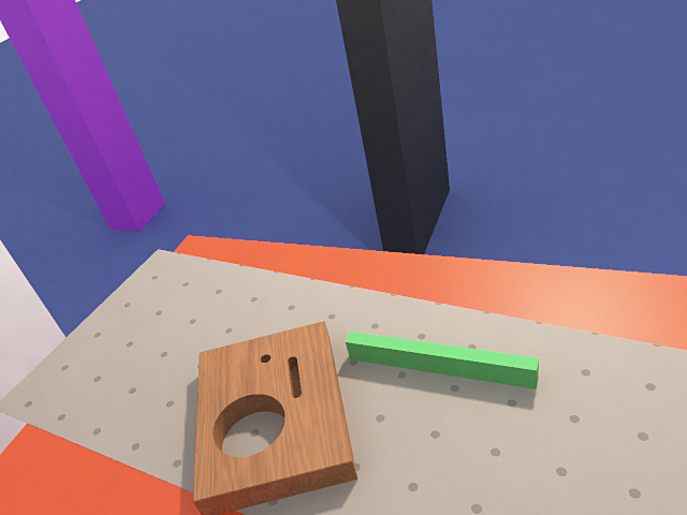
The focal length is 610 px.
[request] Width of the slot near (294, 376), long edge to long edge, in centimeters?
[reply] 0.7 cm
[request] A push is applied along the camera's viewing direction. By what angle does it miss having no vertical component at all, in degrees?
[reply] 38°
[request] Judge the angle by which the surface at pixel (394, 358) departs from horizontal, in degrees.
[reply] 90°
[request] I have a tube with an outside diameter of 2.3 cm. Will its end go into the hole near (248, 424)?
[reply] Yes
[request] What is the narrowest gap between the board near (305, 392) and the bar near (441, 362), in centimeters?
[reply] 1.2 cm
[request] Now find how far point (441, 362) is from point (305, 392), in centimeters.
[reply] 9.5 cm
